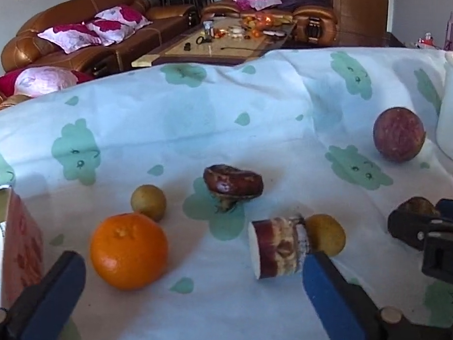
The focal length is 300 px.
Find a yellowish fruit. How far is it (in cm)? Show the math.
Pixel: (148, 200)
Edges: (133, 193), (166, 208)
Span in the image = √((166 - 133)² + (208 - 193)²) = 36 px
Actual span ≈ 2.6 cm
Distance = focal length · actual span / span in the image = 300 · 2.6 / 36 = 21.7 cm
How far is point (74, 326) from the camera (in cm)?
15.0
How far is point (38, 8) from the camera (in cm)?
225.1
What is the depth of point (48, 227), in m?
0.219
